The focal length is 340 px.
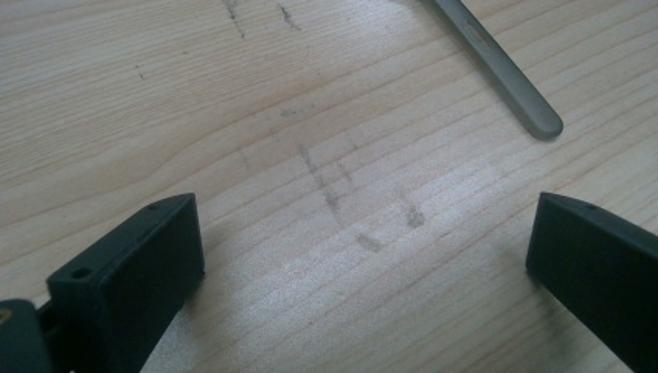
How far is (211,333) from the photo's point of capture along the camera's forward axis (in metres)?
0.093

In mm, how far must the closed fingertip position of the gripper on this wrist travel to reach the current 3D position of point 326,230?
15

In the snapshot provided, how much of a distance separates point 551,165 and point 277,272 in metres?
0.099

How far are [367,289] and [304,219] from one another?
0.028 meters

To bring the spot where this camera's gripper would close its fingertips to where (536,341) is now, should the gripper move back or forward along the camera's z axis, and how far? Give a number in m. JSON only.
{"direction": "back", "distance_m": 0.021}

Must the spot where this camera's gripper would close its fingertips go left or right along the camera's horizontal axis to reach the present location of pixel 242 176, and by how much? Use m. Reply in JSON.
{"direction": "left", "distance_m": 0.039}

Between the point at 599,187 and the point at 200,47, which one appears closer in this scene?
the point at 599,187

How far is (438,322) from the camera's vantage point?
94mm

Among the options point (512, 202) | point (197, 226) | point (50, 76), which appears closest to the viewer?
point (197, 226)

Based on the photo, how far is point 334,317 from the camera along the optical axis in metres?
0.095

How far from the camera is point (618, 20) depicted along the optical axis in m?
0.143

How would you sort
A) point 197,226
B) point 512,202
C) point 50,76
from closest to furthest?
point 197,226, point 512,202, point 50,76

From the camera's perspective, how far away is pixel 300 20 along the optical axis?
0.143m

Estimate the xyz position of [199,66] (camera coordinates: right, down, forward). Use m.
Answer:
(-0.051, -0.048, 0.133)

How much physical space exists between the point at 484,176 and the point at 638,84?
7.8 cm

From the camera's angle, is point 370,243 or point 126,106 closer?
point 370,243

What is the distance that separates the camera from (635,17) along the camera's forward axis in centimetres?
14.4

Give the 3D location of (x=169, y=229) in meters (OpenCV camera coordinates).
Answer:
(-0.034, 0.009, 0.072)

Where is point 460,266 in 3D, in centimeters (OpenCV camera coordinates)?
(3.9, 2.4, 10.1)

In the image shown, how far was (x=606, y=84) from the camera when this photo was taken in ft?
0.424

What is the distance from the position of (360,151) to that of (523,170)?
0.183 ft

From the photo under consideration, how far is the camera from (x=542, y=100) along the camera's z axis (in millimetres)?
121

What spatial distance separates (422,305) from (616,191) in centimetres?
7.7

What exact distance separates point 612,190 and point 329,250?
0.096 metres

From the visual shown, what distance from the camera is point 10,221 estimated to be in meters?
0.106

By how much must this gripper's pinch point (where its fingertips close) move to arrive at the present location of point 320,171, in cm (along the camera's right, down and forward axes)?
(-1.3, -1.3, 0.0)
